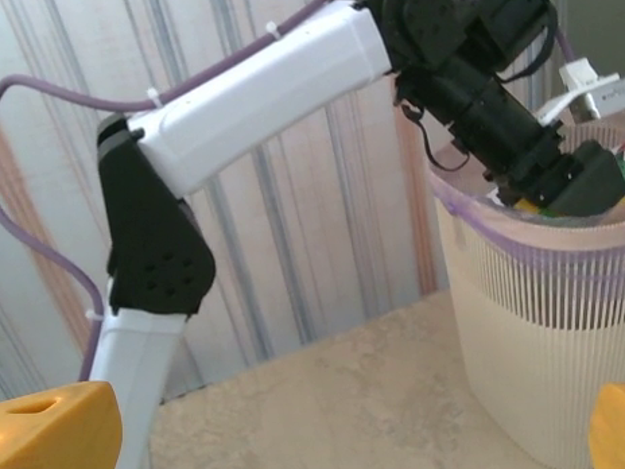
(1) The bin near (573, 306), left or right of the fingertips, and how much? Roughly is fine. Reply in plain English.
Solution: For the bin near (573, 306): 18 centimeters to the right.
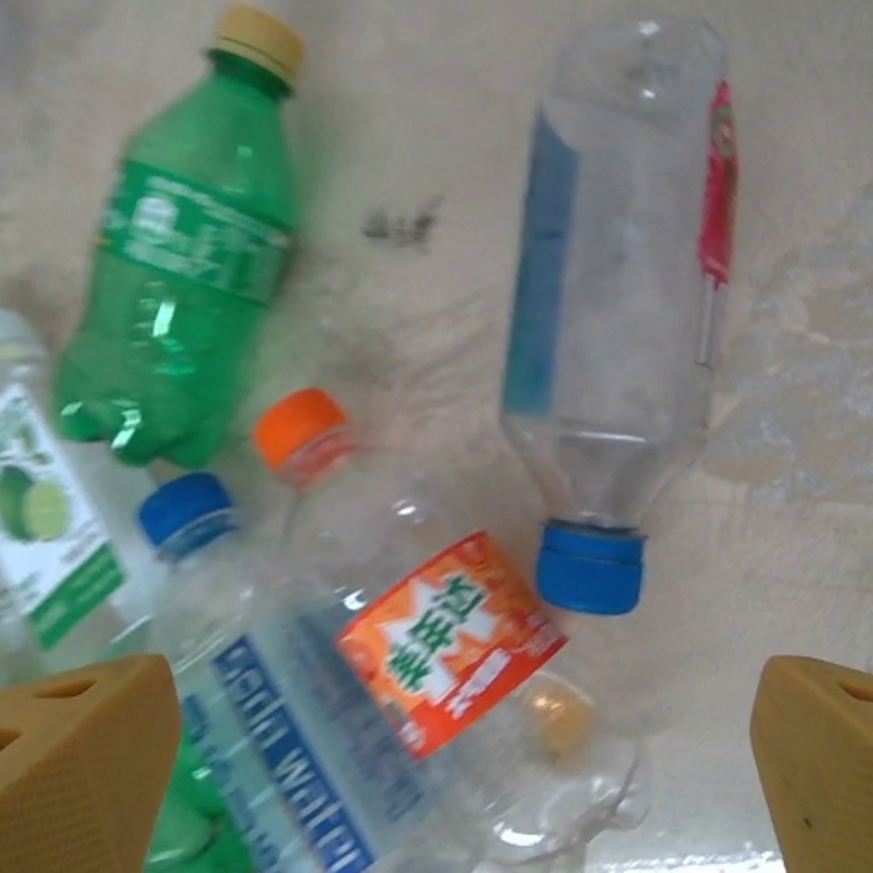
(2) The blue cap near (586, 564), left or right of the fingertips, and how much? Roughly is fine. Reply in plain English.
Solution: For the blue cap near (586, 564): 3 centimeters to the right.
